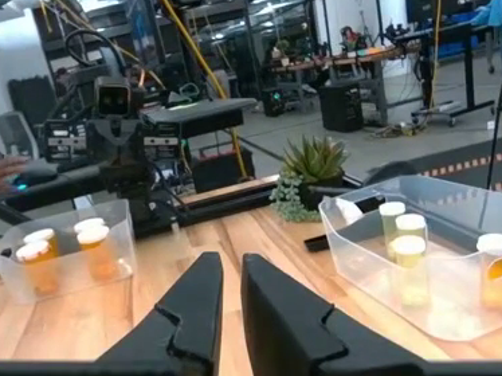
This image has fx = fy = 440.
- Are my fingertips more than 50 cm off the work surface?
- Nope.
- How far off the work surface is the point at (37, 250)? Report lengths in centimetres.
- 6.9 cm.
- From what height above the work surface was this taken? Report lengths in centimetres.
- 25.7 cm.
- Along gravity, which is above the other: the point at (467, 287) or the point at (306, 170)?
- The point at (306, 170).
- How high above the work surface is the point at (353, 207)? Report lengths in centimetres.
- 5.6 cm.
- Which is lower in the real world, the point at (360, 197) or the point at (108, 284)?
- The point at (108, 284).
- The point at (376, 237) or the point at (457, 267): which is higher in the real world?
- The point at (457, 267).
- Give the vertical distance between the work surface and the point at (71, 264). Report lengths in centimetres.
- 4.0 cm.
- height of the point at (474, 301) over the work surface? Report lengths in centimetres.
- 3.2 cm.
